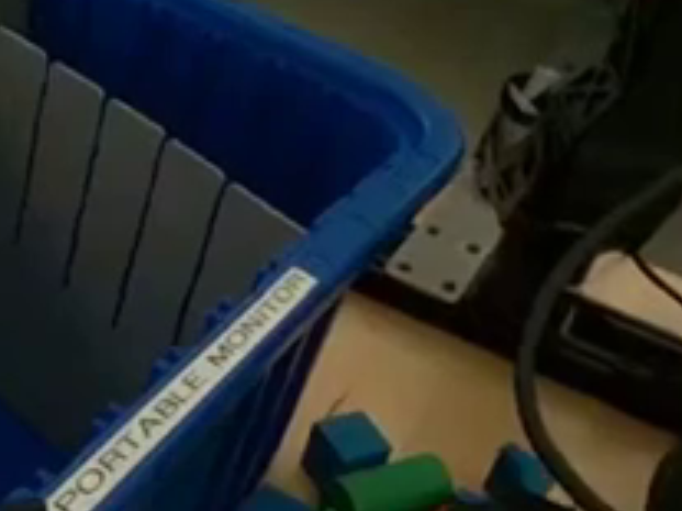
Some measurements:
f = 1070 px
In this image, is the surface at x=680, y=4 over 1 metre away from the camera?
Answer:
no
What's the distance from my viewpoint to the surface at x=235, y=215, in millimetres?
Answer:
401
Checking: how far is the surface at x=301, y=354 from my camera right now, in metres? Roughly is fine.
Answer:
0.43
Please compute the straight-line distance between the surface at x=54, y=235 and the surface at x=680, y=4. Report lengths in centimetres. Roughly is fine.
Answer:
33
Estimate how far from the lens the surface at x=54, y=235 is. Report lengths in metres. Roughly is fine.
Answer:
0.46
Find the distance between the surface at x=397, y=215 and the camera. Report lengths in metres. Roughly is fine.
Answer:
0.39
